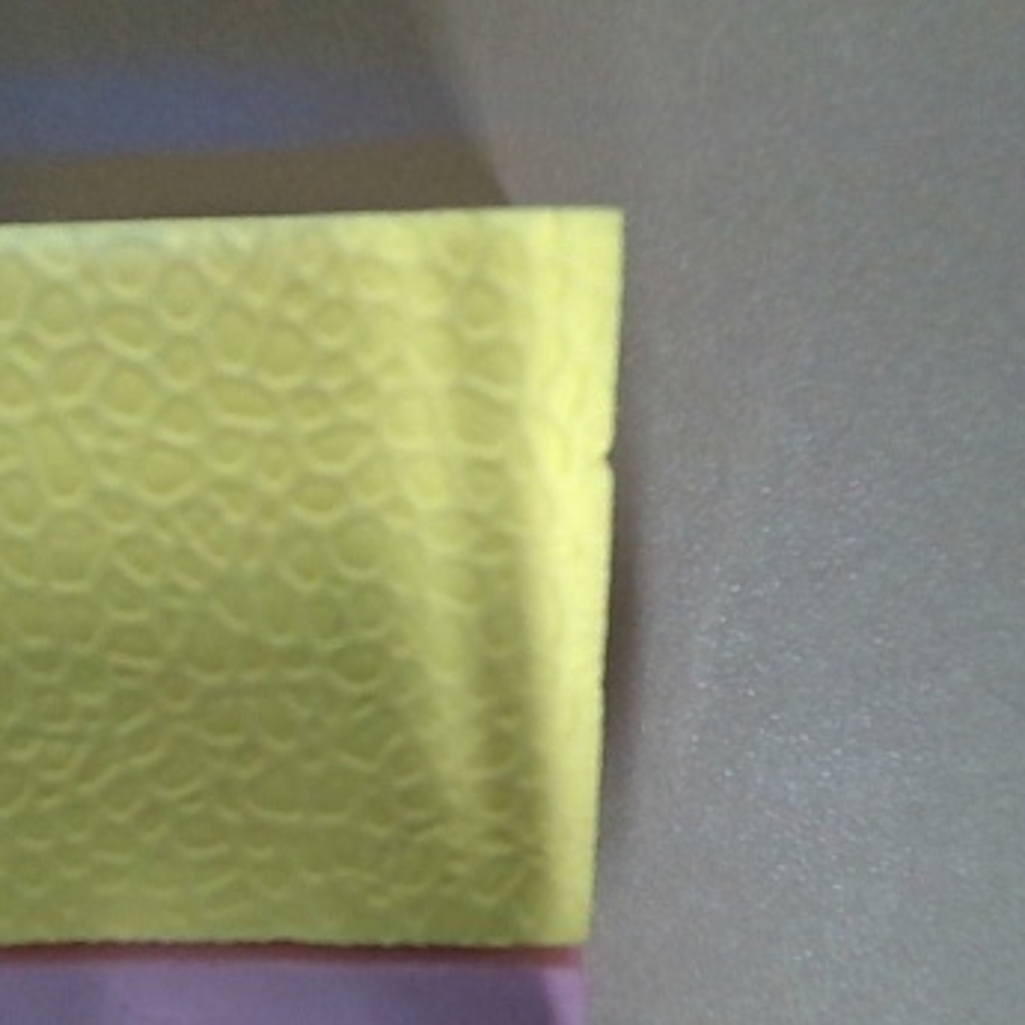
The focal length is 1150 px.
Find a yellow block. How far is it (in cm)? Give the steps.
Location: (215, 515)
Edge pixels: (194, 221), (194, 940)
Apparent size = 940 - 221 = 719 px
Real size: about 5.9 cm
Distance = focal length * real size / apparent size = 1150 * 5.9 / 719 = 9.4 cm
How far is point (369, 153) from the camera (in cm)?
13.6
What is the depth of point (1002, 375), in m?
0.139
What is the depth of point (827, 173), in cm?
13.3
